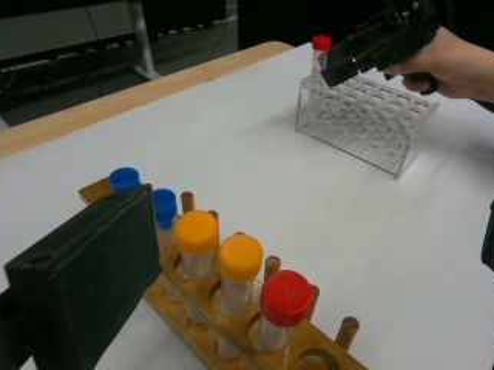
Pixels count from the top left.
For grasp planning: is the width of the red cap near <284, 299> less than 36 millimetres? yes
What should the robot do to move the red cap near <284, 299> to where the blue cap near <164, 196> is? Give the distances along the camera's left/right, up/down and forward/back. left 67 millimetres; up 39 millimetres; forward 51 millimetres
